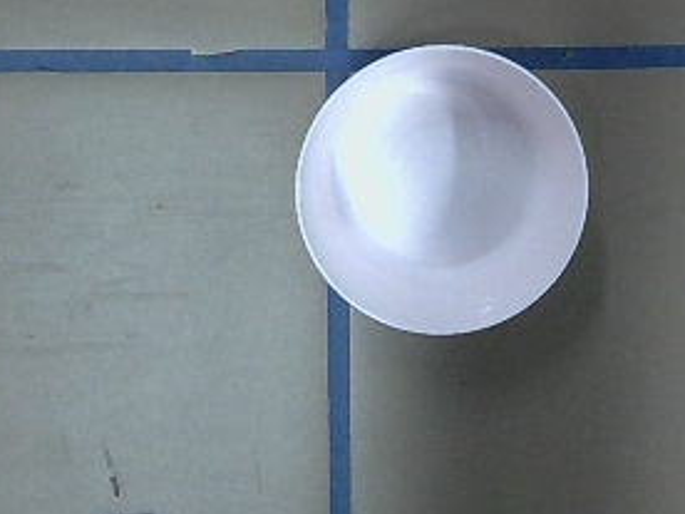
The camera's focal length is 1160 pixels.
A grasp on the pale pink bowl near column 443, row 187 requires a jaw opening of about 120 mm.
